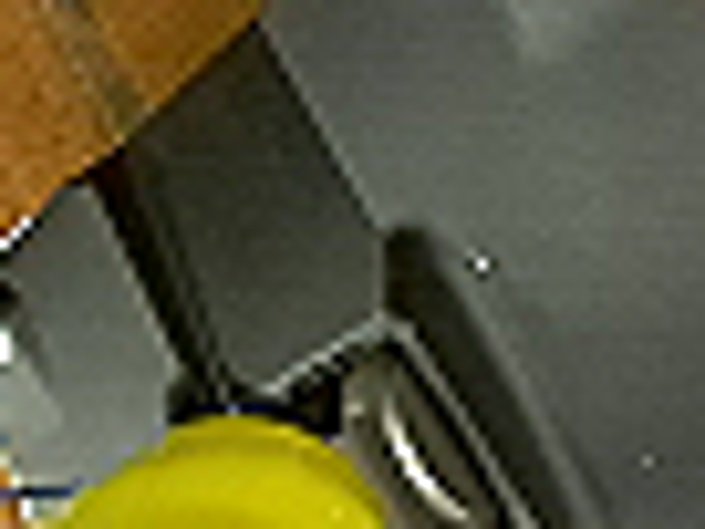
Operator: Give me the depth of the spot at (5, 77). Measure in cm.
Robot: around 106.0 cm
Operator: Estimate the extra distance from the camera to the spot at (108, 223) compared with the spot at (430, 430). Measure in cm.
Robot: around 18.0 cm
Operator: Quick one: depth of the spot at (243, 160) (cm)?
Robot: around 66.1 cm
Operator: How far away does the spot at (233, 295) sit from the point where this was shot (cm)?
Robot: around 68.6 cm
